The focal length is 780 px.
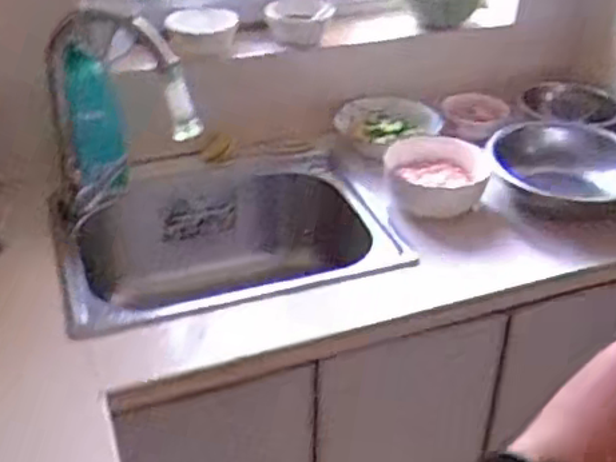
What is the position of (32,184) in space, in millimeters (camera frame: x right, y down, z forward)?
(-461, -78, 1332)

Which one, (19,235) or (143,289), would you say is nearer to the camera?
(19,235)

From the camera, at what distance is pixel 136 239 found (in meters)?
1.495

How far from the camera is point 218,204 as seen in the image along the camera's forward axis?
1517 mm

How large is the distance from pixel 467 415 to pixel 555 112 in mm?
641

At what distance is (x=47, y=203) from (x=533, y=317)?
872mm

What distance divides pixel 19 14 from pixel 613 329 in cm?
114.2

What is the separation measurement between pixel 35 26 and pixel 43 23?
13 millimetres

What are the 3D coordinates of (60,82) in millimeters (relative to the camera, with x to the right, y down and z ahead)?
(-403, -243, 1289)

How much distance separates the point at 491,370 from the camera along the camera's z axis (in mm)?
1454

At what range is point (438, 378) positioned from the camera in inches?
57.23

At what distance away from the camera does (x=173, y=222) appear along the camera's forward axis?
4.951 feet

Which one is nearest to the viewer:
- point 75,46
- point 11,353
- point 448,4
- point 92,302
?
point 92,302

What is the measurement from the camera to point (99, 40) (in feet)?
4.138

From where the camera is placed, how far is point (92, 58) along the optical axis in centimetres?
128.4

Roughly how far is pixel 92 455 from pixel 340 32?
3.115 ft

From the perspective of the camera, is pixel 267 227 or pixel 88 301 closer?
pixel 88 301

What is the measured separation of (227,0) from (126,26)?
1.078 feet

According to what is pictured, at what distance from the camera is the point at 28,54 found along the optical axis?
4.060 ft

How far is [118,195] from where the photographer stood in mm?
1445

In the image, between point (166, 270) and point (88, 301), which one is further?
point (166, 270)

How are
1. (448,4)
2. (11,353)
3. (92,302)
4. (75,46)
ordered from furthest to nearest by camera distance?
1. (448,4)
2. (11,353)
3. (75,46)
4. (92,302)

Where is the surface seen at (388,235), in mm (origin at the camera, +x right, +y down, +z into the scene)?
(139, 8, 1347)
